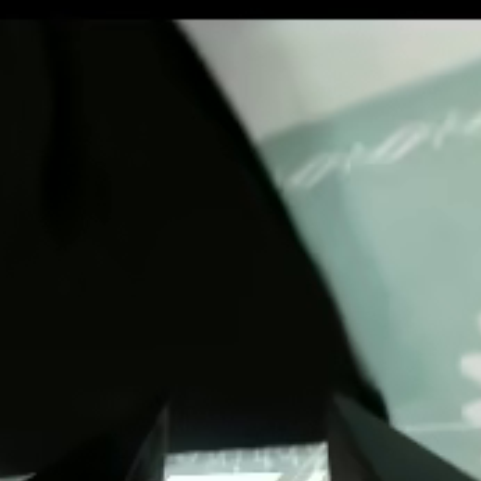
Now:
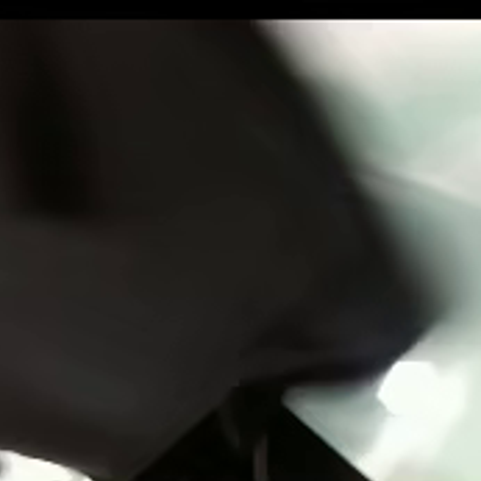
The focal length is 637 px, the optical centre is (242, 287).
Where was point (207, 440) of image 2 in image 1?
on the gripper
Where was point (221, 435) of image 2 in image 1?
on the gripper
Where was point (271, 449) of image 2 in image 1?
on the gripper
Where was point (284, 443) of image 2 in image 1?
on the gripper
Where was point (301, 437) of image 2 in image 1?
on the gripper
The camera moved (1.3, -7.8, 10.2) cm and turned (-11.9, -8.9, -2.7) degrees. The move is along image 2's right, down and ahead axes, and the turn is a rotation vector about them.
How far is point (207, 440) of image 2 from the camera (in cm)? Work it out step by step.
Match in image 1: it moves with the camera, so can't triangulate
Depth by eye: about 15.4 cm
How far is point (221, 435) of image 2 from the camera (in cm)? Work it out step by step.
Match in image 1: it moves with the camera, so can't triangulate
Depth by eye: about 15.8 cm
